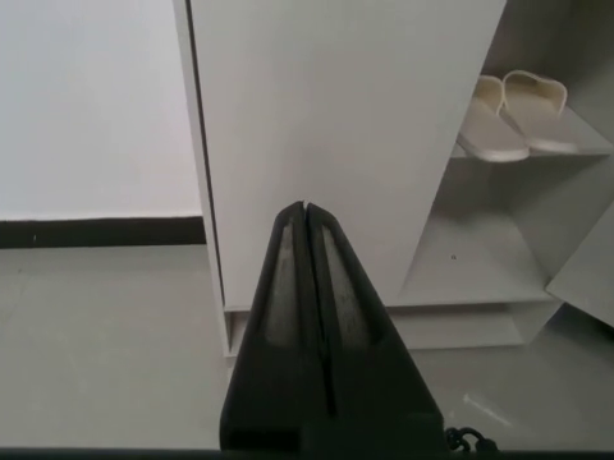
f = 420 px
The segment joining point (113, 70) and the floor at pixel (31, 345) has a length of 16.3 inches.
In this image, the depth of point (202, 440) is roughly 20.3 inches.
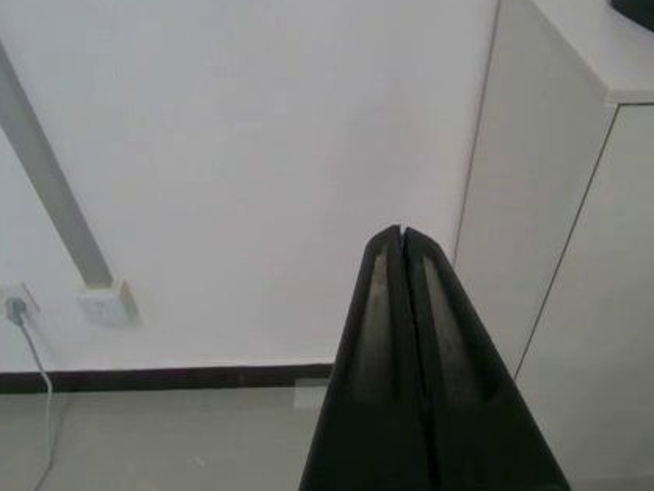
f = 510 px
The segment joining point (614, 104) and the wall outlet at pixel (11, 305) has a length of 31.3 inches.
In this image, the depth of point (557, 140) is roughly 14.4 inches.
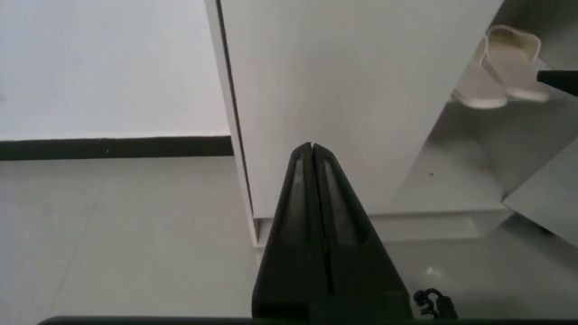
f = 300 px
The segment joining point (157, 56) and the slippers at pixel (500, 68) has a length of 20.8 inches.
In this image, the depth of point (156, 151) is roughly 26.2 inches.
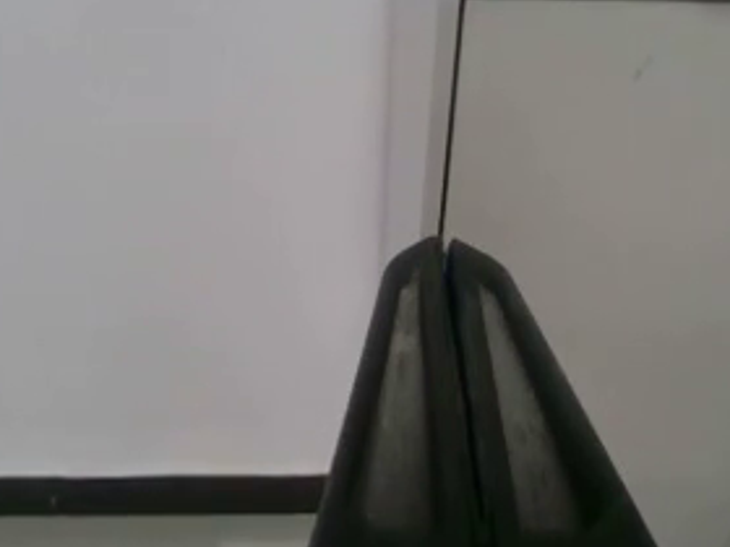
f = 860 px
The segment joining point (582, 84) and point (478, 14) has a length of 2.2 inches.
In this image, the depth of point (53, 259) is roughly 27.8 inches.
